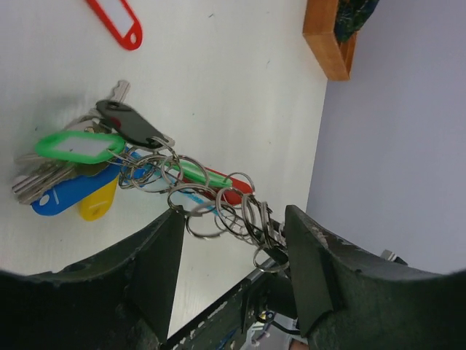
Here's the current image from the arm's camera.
Estimate how much forward motion is left before the fingertips draw level with the thin red key tag at (115,14). -> About 9.8 cm along the axis.
From the jaws, how far left or right is the thin red key tag at (115,14)? -> 6.9 cm to the left, roughly.
